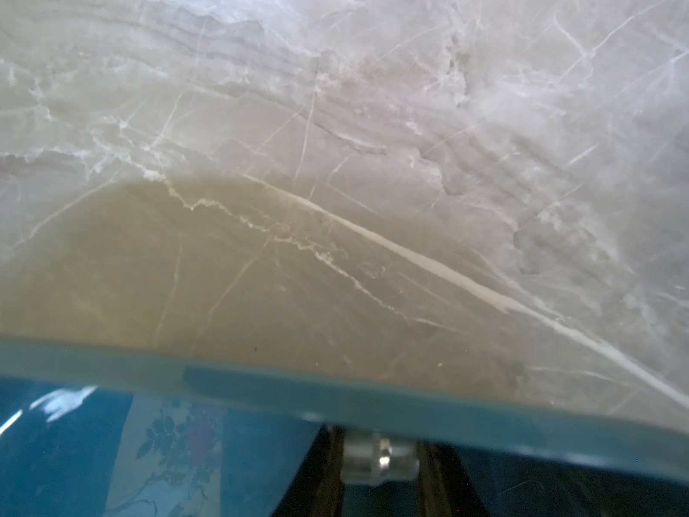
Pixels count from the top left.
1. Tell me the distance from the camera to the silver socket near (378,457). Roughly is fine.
3 inches
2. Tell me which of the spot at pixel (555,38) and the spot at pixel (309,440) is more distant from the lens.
the spot at pixel (555,38)
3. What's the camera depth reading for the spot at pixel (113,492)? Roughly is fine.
4 inches
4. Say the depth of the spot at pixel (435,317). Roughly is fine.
4 inches
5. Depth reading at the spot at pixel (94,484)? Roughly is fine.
4 inches
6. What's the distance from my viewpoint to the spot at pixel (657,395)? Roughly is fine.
3 inches
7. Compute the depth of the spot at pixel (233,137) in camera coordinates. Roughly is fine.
6 inches
